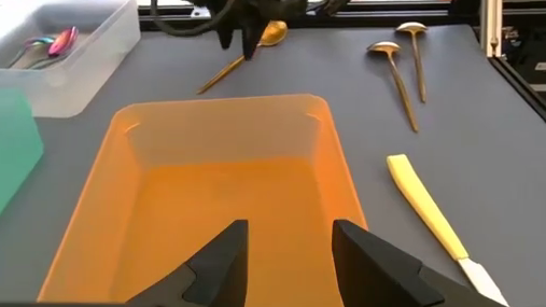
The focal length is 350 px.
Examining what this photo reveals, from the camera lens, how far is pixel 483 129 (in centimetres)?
39.1

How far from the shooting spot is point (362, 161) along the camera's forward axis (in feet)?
1.161

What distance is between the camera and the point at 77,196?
0.317m

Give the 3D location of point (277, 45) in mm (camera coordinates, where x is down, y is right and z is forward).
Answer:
(-165, 6, 548)

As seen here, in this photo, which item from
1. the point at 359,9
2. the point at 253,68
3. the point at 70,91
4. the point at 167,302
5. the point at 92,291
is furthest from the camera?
the point at 359,9

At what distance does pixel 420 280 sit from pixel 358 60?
47.6cm

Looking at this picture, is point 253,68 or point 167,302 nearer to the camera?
point 167,302

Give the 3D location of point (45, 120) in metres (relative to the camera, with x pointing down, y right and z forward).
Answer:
(-0.041, -0.275, 0.409)

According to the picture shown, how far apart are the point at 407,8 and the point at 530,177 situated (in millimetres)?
384

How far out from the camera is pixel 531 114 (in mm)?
410

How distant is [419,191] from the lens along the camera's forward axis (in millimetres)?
307

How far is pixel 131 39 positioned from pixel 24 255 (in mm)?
383

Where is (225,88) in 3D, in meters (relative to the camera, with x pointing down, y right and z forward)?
(-0.083, -0.062, 0.456)

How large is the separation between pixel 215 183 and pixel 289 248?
0.318 ft

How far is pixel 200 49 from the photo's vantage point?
545 mm

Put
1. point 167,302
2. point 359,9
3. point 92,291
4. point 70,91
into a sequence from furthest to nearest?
point 359,9, point 70,91, point 92,291, point 167,302

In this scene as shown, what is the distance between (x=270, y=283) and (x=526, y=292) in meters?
0.182

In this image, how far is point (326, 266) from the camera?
26.3 cm

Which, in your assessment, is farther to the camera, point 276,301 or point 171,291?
point 276,301

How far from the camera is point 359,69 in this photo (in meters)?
0.489

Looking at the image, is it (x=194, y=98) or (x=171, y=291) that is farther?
(x=194, y=98)

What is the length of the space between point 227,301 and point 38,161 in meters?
0.374

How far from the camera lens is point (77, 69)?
1.318ft
